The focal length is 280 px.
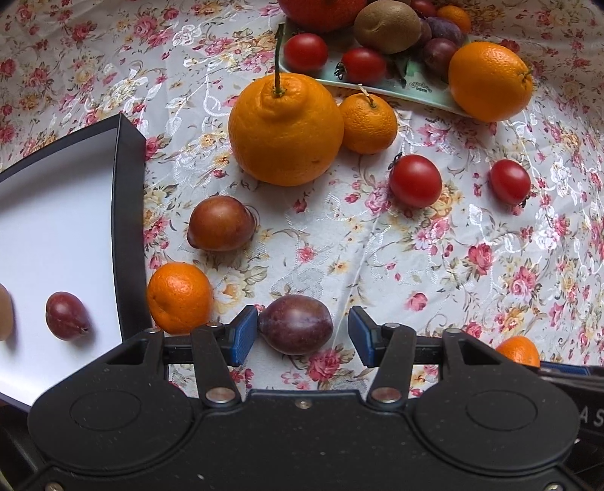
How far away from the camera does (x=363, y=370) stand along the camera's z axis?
0.168 m

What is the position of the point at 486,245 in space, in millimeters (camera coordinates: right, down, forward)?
(136, 0, 180)

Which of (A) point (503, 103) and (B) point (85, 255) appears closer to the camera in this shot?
(A) point (503, 103)

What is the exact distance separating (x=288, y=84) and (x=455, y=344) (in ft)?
0.433

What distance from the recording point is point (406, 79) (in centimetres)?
19.6

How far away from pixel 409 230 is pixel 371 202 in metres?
0.033

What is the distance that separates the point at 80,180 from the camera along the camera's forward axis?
0.576 ft

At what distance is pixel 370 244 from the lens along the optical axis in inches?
6.97

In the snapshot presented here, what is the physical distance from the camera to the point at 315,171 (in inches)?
5.99

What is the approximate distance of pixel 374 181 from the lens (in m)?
0.185

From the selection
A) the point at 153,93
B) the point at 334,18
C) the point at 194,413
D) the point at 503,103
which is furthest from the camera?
the point at 153,93

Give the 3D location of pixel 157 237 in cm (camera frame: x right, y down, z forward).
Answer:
(-10.2, -0.6, 17.5)

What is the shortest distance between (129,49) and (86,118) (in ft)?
0.286

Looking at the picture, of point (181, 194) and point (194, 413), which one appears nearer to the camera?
point (194, 413)

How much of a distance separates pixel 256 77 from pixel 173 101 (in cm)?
7.1

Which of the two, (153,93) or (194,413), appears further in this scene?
(153,93)

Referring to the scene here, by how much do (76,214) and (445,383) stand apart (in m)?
0.255

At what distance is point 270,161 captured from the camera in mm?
139

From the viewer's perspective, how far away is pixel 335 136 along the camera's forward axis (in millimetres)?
143

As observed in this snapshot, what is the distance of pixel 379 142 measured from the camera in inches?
6.47

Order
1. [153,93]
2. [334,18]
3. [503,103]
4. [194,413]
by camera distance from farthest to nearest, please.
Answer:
1. [153,93]
2. [334,18]
3. [503,103]
4. [194,413]

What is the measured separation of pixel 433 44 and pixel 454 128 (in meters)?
0.077

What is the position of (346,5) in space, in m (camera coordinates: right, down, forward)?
(0.032, -0.182, 0.153)
